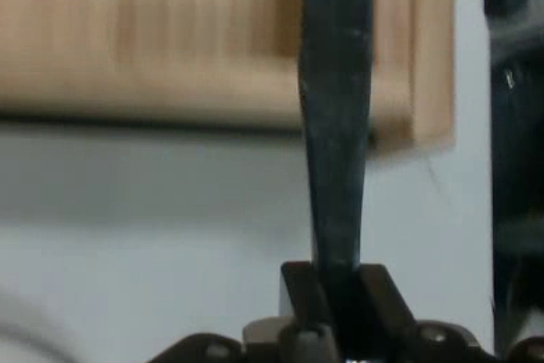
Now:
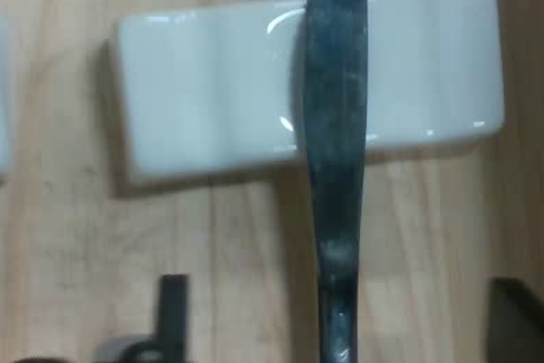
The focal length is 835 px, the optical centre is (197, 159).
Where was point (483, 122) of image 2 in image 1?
out of view
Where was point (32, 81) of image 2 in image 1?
out of view
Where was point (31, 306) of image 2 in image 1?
out of view
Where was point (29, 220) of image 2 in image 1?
out of view
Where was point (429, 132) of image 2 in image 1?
out of view
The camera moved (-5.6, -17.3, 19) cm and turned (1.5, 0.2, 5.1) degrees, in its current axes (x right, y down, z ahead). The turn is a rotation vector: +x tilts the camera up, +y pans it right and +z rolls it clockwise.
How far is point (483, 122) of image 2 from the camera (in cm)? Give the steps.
Same point in image 1: out of view, so can't triangulate
Estimated depth ≈ 24.1 cm
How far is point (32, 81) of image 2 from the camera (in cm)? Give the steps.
Same point in image 1: out of view, so can't triangulate
Estimated depth ≈ 24.1 cm
